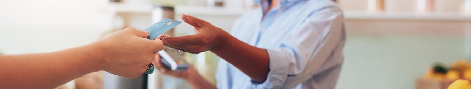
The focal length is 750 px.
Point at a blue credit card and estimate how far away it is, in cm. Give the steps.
Location: (161, 27)
Edges: (147, 37), (181, 21)
Span in the image = √((181 - 147)² + (37 - 21)²) = 38 px
True span ≈ 7.0 cm
Depth = focal length · true span / span in the image = 750 · 7.0 / 38 = 138.2 cm
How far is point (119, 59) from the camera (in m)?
1.326
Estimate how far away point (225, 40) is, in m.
1.539
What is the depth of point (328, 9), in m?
1.800
